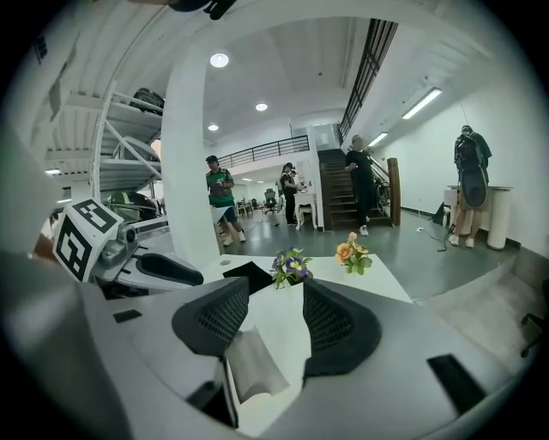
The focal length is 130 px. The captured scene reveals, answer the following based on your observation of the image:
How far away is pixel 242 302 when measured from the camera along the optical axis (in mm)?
89

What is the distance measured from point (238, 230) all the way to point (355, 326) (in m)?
2.405

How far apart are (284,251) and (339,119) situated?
21.770 feet

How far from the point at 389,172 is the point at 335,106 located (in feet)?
14.187

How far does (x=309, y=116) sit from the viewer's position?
15.979 ft

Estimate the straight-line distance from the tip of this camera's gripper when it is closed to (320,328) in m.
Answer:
0.058

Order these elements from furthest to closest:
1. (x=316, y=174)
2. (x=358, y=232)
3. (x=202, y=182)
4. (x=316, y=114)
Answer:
(x=316, y=114) > (x=316, y=174) > (x=358, y=232) > (x=202, y=182)

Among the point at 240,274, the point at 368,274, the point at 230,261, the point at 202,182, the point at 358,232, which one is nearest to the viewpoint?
the point at 368,274

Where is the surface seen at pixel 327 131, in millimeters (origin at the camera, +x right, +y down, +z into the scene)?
(2242, -3797, 4954)

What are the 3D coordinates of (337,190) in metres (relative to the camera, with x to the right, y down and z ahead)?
(1.559, -0.672, 3.120)

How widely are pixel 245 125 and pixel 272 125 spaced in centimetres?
132.0

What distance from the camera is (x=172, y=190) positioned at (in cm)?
72.0

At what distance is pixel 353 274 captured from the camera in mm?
396

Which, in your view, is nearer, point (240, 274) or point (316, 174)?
point (240, 274)

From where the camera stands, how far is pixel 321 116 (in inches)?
186.41

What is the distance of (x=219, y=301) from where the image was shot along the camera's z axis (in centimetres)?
6.4

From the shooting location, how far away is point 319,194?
238.8cm

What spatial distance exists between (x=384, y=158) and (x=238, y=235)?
4766mm

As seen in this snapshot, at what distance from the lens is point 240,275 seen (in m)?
0.487

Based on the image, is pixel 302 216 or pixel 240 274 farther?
pixel 302 216

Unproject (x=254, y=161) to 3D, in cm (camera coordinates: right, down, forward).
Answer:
(-109.0, -265.4, 599.2)

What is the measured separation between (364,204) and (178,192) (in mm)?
2496

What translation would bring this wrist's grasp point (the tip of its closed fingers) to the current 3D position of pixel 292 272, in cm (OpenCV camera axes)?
(4.8, 8.9, 20.6)

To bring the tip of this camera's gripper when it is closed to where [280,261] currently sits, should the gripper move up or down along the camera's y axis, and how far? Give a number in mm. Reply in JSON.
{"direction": "down", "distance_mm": 65}

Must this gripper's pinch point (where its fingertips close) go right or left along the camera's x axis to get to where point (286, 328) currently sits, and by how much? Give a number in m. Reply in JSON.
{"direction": "right", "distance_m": 0.029}

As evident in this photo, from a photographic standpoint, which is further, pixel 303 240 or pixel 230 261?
pixel 303 240

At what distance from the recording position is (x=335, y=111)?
439.9 centimetres
